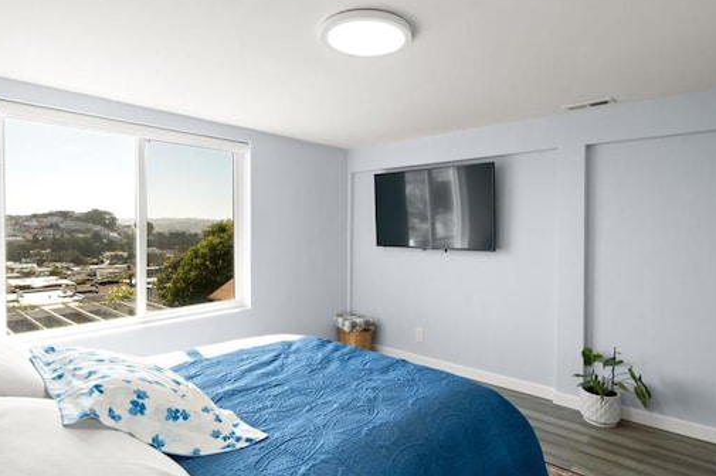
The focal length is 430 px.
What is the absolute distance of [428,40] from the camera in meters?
2.13

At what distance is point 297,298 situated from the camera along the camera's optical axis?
4.53 m

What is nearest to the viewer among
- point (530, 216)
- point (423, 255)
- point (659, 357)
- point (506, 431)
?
point (506, 431)

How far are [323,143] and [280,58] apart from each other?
2317 mm

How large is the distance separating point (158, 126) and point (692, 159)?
4.04 metres

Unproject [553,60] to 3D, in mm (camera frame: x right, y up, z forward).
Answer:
(1089, 988, 2335)

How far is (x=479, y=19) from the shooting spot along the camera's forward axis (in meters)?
1.90

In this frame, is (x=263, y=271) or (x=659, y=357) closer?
(x=659, y=357)

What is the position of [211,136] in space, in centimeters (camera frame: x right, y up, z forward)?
(-130, 91, 386)

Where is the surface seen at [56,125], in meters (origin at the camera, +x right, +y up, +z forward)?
(-2.17, 0.81, 3.16)

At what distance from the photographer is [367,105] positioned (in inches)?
128

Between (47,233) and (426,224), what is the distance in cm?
313

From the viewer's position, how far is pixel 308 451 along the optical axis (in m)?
1.49

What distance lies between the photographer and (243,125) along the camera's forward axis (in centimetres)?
393

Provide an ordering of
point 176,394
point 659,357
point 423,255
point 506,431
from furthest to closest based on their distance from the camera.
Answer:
point 423,255 → point 659,357 → point 506,431 → point 176,394

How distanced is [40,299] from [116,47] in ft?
6.46

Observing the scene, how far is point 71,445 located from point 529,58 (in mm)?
2550

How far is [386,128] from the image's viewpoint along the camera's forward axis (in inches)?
156

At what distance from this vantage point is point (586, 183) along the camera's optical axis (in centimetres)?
337

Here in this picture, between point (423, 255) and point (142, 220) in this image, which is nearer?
point (142, 220)

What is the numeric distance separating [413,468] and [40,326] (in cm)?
295

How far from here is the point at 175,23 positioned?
78.8 inches

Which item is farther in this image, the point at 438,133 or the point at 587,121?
the point at 438,133
